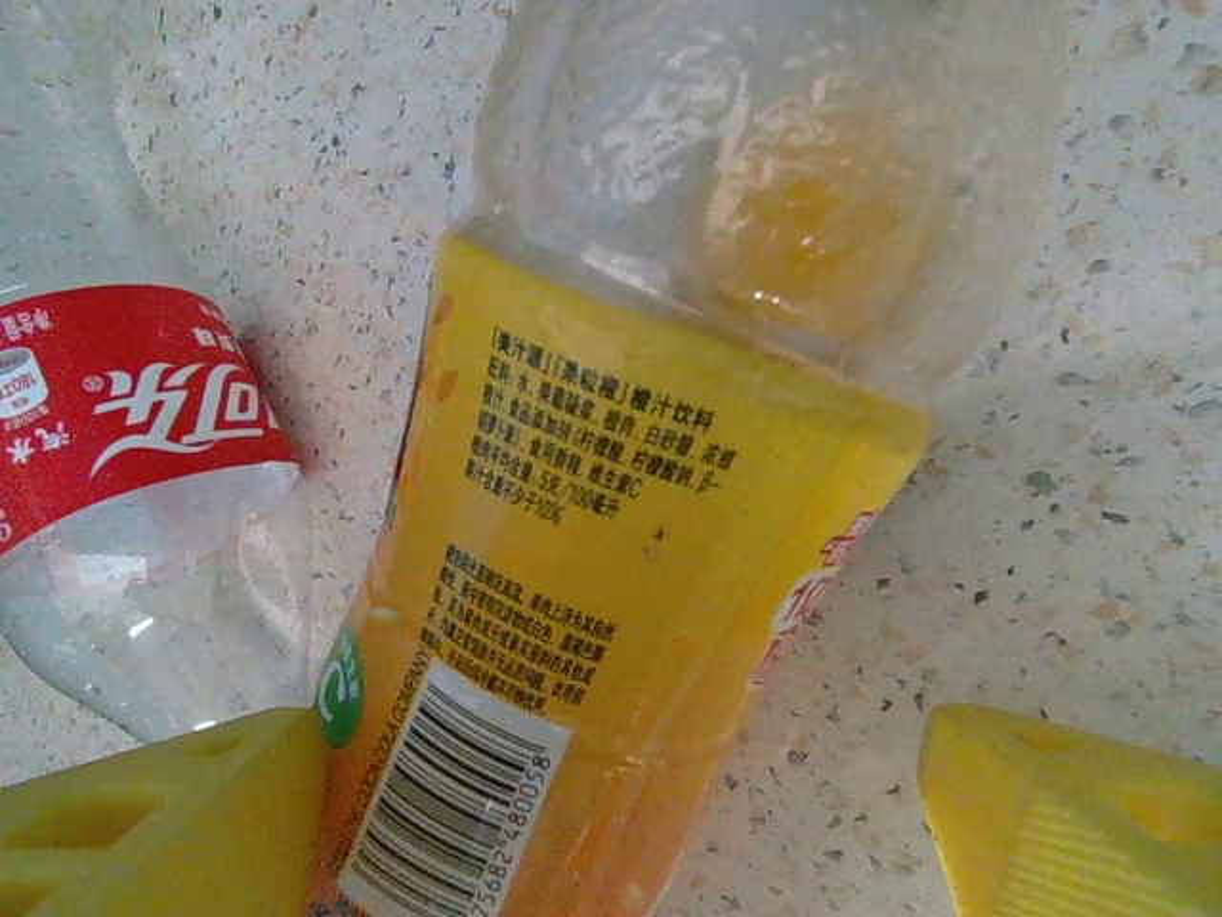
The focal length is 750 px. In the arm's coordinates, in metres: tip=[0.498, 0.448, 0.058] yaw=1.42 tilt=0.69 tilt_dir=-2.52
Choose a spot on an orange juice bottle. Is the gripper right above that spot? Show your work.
Orange juice bottle: at (631, 574)
Spot straight below the gripper: (625, 743)
Error right in the image ≈ 0.013 m
Error up in the image ≈ 0.024 m
Image right, in the arm's axes = (cos(yaw), sin(yaw)) = (cos(1.42), sin(1.42)) = (0.150, 0.989)
Image up, in the arm's axes = (-sin(yaw), cos(yaw)) = (-0.989, 0.150)
Move = error right × image right + error up × image up = 0.013 × (0.150, 0.989) + 0.024 × (-0.989, 0.150) = (-0.022, 0.016) m
Target = tip + move = (0.498, 0.448) + (-0.022, 0.016) = (0.476, 0.464) m
Length of the move = √((-0.022)² + 0.016²) = 0.027 m
Lined up (within 0.02 m)? 0.027 ≥ 0.02, so no
